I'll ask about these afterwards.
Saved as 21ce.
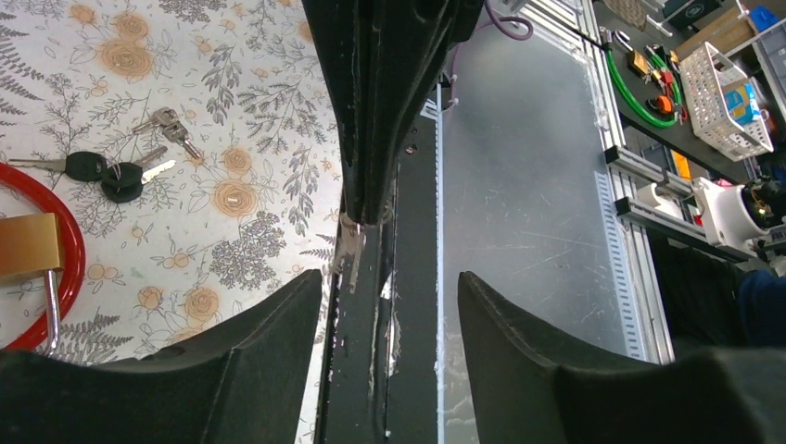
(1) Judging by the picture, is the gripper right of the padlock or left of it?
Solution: right
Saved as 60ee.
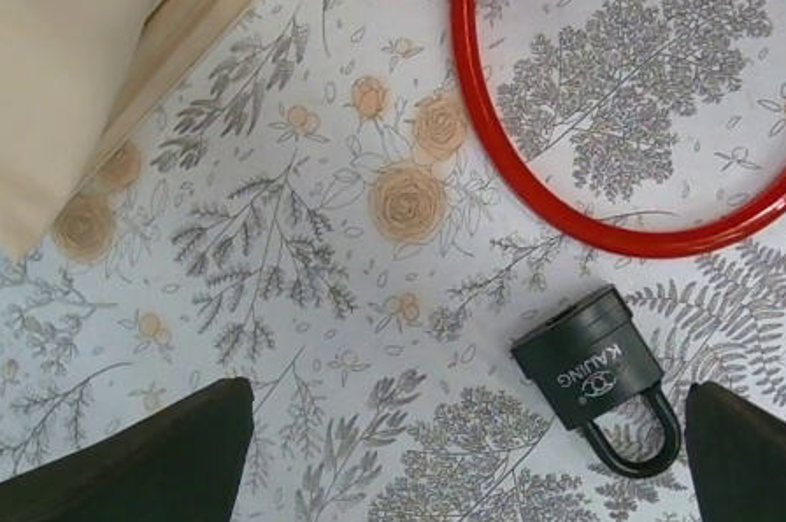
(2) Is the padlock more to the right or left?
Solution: right
